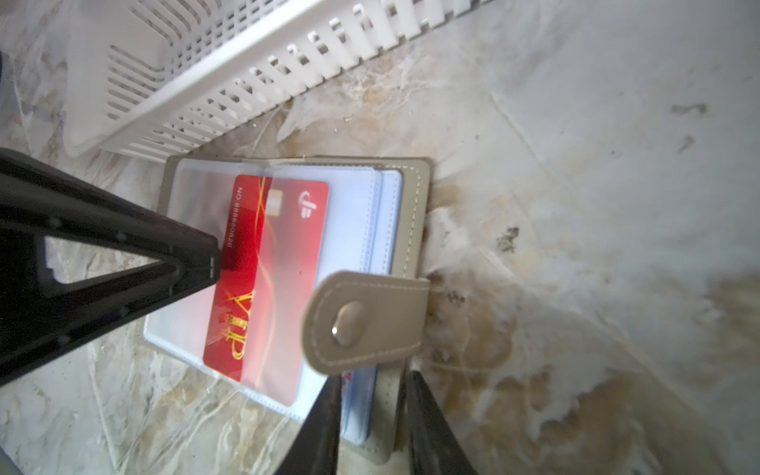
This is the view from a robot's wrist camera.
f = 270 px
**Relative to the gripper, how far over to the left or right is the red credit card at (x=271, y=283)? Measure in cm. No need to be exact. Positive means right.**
-5

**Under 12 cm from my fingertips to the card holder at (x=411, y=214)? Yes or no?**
yes

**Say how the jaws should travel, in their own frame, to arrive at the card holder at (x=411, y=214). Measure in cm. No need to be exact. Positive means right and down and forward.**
1, -5, 3

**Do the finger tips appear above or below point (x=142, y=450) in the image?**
above

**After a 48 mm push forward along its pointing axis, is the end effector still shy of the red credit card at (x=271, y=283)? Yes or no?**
no

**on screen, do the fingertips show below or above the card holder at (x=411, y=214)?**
below

